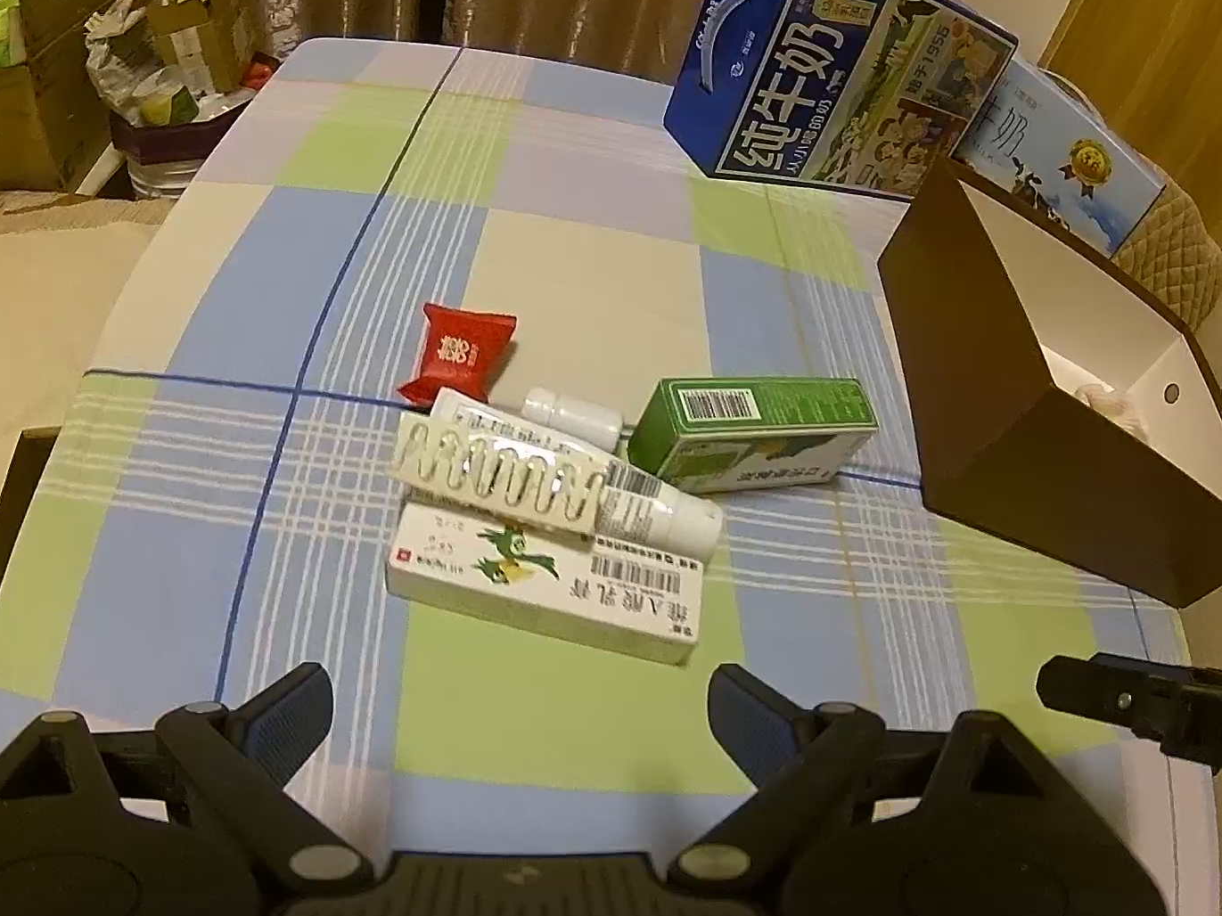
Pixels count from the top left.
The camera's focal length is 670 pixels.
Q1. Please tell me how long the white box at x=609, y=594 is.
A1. Along its longest axis, the white box at x=609, y=594 measures 12.7 centimetres.

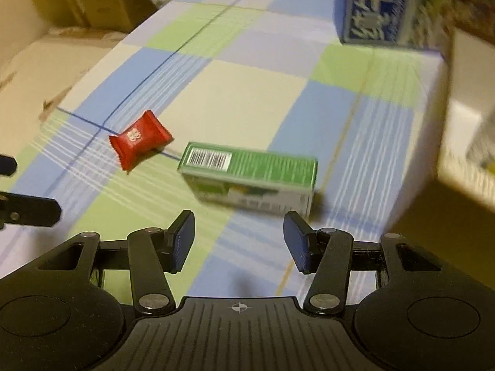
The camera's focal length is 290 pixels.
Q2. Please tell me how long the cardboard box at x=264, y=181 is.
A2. Along its longest axis, the cardboard box at x=264, y=181 measures 11.5 centimetres.

